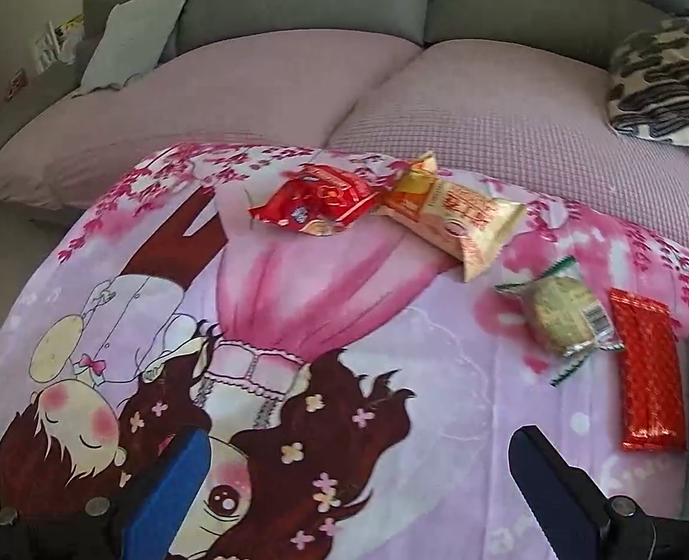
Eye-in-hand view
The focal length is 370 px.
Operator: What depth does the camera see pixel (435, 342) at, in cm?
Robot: 21.4 cm
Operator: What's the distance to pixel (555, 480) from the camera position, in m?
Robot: 0.071 m
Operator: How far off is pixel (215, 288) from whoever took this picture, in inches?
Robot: 9.8 in
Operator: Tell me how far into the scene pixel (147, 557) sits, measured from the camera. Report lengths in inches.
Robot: 2.2 in
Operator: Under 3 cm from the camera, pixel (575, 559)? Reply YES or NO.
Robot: NO
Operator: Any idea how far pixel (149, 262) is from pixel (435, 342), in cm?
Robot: 22.7 cm
